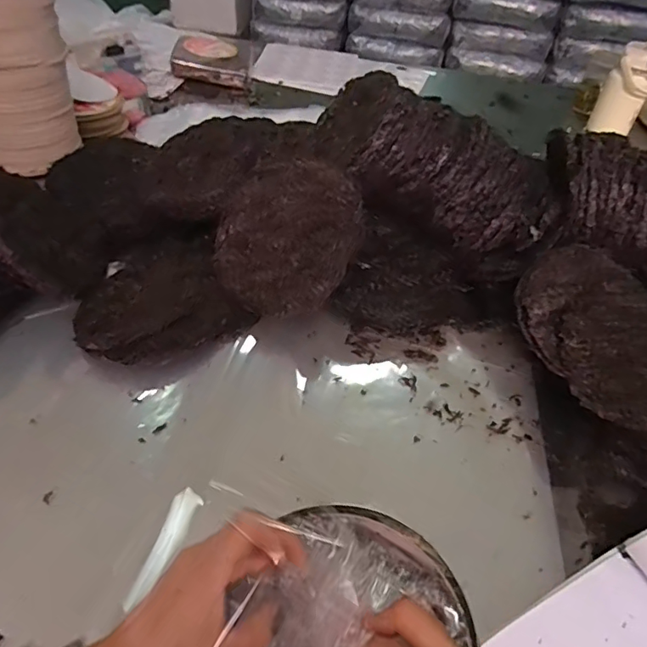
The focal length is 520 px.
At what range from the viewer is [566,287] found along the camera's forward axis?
0.664m

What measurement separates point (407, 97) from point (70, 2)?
4.088 ft

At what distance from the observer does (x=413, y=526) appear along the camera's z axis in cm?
51.9

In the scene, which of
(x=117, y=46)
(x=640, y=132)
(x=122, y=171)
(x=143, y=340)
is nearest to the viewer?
(x=143, y=340)

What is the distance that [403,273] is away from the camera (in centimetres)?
73.0

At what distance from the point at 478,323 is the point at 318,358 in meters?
0.243

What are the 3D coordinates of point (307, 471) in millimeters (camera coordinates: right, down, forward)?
(-17, 157, 547)

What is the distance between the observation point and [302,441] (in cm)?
56.7

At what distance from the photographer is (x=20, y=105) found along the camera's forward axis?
2.474 ft

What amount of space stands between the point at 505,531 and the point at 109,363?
1.532ft

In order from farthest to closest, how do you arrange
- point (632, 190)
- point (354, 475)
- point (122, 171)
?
point (122, 171), point (632, 190), point (354, 475)

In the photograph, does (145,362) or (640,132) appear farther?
(640,132)

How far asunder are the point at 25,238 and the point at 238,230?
0.852ft

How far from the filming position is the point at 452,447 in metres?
0.586

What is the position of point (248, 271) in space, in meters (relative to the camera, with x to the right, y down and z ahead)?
(-0.100, -0.069, 0.685)

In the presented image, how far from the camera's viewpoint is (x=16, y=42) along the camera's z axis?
0.726m

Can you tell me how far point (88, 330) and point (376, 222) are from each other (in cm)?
41.5

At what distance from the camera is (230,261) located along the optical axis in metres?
0.696

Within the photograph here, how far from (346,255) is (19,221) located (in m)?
0.402

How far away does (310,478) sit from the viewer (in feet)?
1.782

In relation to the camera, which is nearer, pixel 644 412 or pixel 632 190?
pixel 644 412

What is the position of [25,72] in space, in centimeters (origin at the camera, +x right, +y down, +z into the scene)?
(-42.8, -36.1, 74.2)

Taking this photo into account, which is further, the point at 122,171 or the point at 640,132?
the point at 640,132
